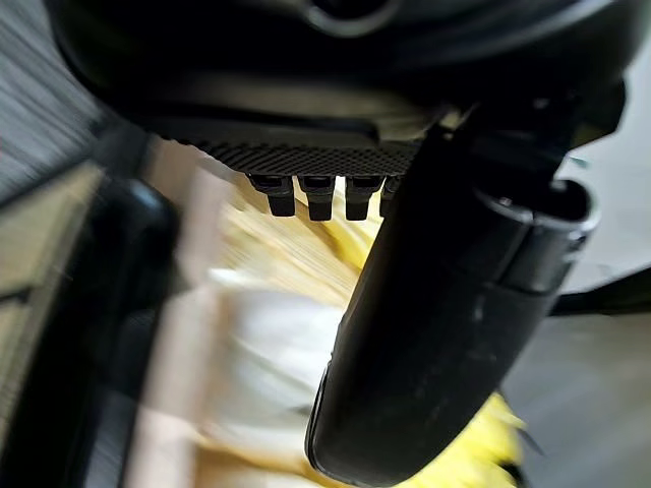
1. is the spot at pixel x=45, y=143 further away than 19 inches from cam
yes
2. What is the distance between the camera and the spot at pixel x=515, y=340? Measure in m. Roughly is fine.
I'd estimate 0.05 meters.
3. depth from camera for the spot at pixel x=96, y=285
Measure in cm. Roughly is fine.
Somewhere near 11 centimeters.
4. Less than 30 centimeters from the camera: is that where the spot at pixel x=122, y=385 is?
yes
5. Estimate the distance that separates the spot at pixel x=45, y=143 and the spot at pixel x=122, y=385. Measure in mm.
Around 812 millimeters.
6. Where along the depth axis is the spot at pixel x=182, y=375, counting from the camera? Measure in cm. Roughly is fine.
12 centimeters, roughly.
